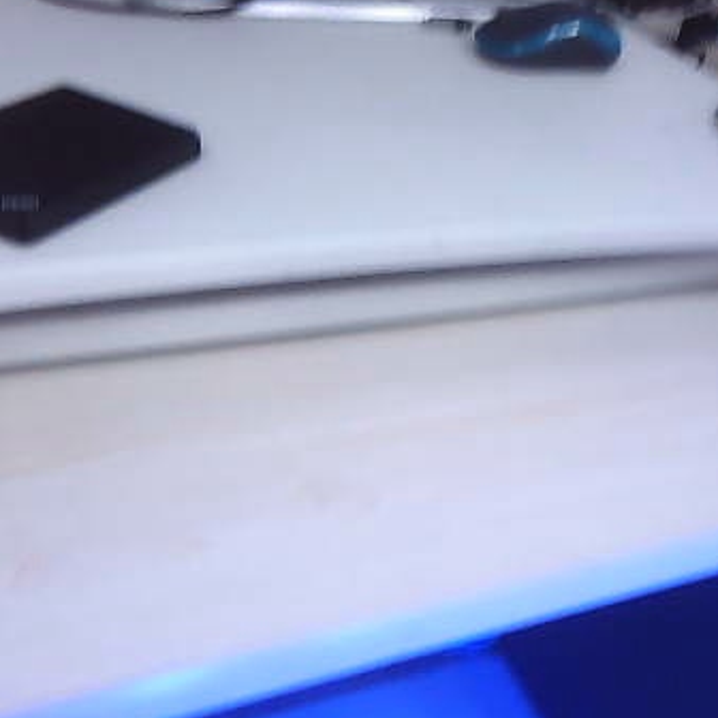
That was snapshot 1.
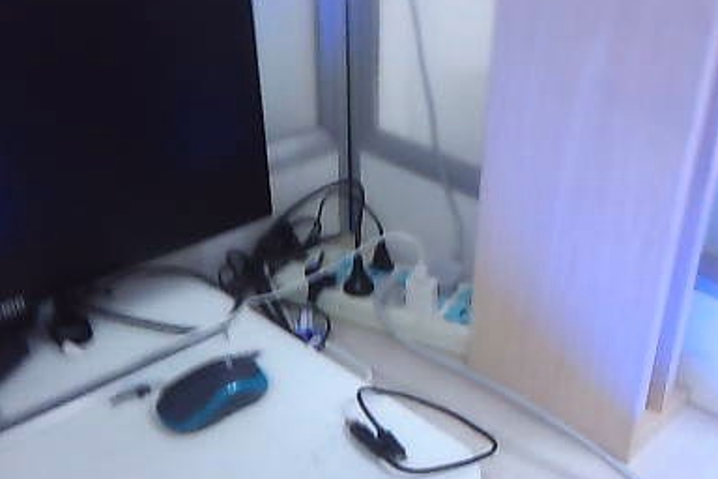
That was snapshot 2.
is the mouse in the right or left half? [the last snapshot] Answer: left
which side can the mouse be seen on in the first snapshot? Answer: right
